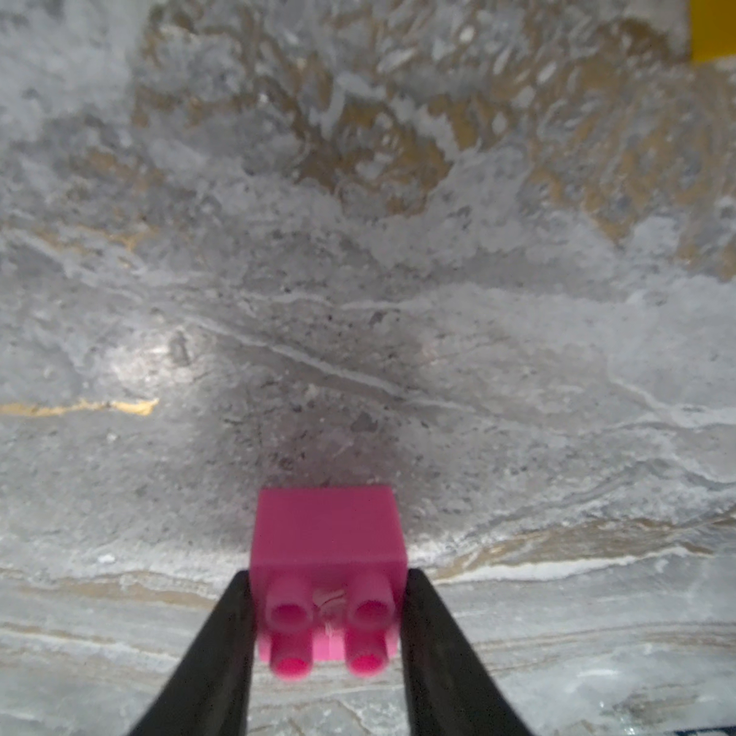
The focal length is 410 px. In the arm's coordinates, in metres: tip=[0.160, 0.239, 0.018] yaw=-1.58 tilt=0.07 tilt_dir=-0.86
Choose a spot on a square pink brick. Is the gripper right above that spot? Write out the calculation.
Square pink brick: pixel (325, 542)
Spot straight below the gripper: (336, 595)
Gap right in the image ≈ -0.002 m
Gap up in the image ≈ 0.017 m
Image right, in the arm's axes = (cos(yaw), sin(yaw)) = (cos(-1.58), sin(-1.58)) = (-0.009, -1.000)
Image up, in the arm's axes = (-sin(yaw), cos(yaw)) = (1.000, -0.009)
Move = gap right · image right + gap up · image up = -0.002 · (-0.009, -1.000) + 0.017 · (1.000, -0.009) = (0.017, 0.002) m
New position = tip + move = (0.160, 0.239) + (0.017, 0.002) = (0.177, 0.241) m
Distance to move = √(0.017² + 0.002²) = 0.017 m
Lined up (within 0.02 m)? 0.017 < 0.02, so yes
